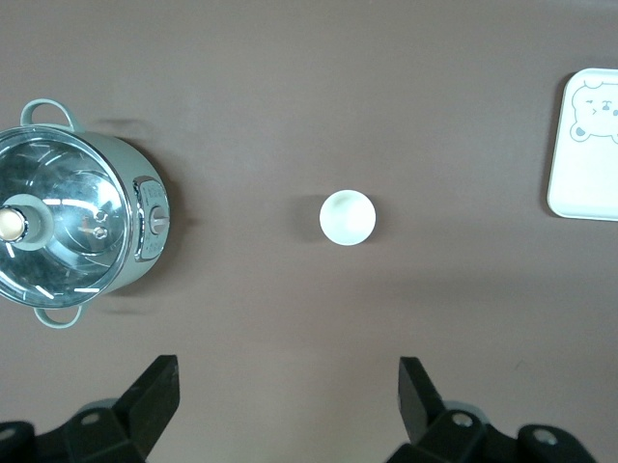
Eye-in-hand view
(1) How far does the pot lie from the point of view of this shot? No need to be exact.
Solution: Approx. 561 millimeters
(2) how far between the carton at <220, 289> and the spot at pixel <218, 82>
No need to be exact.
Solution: Not in the image
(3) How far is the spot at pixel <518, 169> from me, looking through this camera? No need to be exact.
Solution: Approx. 580 millimeters
